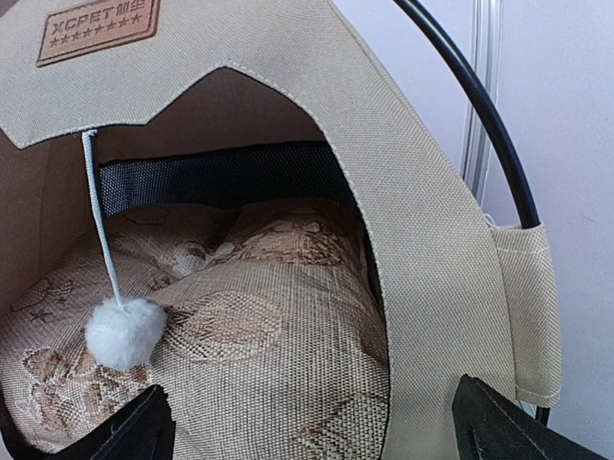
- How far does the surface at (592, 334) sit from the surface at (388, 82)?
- around 268 mm
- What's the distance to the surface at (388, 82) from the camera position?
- around 104 mm
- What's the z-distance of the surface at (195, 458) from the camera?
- around 154 mm
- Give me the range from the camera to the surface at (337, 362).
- around 157 mm
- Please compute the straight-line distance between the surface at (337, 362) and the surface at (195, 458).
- around 100 mm
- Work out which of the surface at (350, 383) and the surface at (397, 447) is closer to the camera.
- the surface at (397, 447)
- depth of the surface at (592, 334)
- around 203 mm
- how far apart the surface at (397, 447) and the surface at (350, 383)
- around 47 mm
